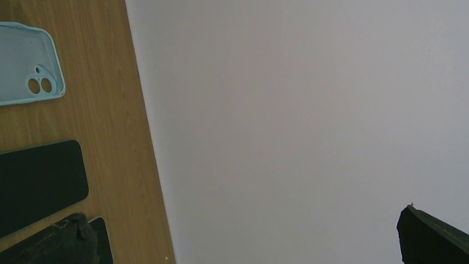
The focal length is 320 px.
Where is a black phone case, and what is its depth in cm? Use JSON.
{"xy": [33, 183], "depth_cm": 30.3}
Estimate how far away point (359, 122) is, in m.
0.519
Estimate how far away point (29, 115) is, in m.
0.319
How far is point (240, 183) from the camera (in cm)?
57.2
